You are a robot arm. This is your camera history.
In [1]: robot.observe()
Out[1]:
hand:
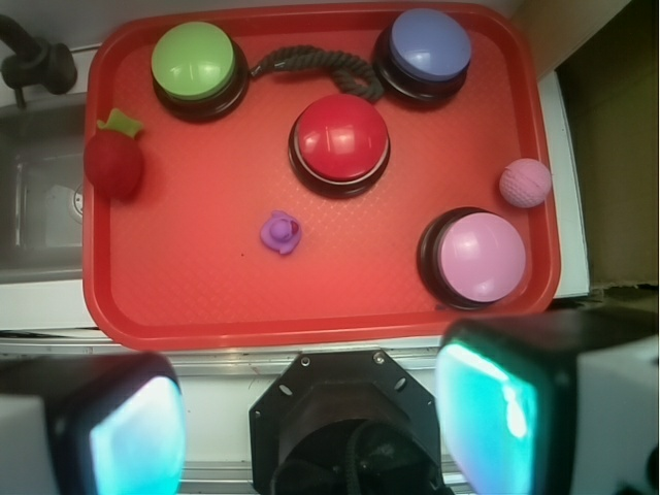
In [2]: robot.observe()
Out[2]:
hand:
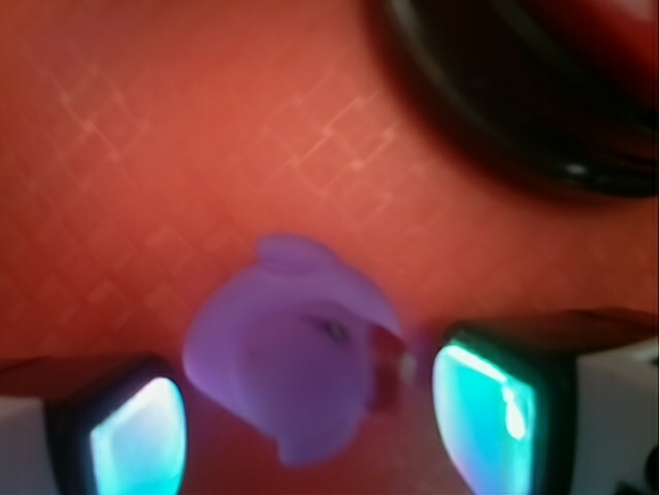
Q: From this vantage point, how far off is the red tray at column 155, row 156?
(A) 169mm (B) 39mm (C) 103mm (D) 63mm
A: (D)
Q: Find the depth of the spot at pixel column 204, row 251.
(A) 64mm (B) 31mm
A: (A)
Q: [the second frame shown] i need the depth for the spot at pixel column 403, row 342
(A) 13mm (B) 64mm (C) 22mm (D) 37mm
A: (B)
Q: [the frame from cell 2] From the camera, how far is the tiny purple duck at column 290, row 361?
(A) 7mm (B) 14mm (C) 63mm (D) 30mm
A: (C)
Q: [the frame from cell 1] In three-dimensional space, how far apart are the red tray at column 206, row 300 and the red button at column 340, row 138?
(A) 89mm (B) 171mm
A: (B)
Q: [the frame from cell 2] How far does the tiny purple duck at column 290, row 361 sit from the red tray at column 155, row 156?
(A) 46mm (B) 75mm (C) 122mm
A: (A)
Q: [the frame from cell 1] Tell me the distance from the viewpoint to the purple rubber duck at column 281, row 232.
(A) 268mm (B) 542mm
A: (A)
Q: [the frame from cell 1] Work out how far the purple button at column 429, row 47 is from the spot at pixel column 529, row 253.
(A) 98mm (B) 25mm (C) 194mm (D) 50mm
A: (C)
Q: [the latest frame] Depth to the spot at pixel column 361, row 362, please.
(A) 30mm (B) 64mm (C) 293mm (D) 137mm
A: (B)
